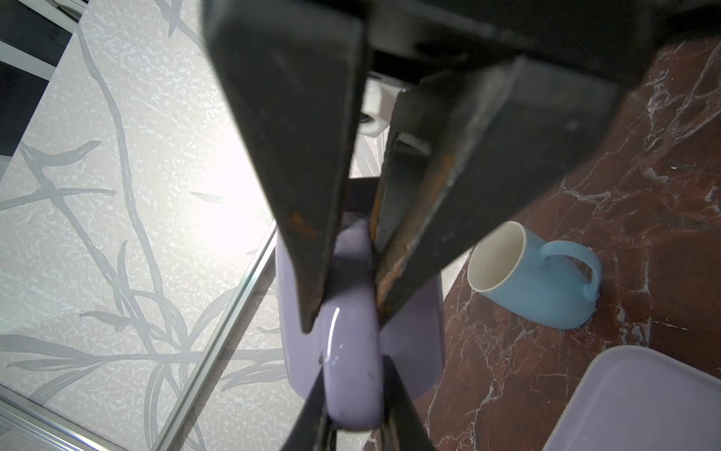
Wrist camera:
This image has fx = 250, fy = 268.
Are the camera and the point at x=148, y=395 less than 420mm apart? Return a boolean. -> false
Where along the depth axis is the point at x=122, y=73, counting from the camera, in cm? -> 53.5cm
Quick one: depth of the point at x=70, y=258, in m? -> 0.551m
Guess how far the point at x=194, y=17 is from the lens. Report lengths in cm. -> 54.1cm
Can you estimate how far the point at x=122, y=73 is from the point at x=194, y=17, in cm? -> 18.9cm
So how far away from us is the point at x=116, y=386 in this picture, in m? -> 0.567m
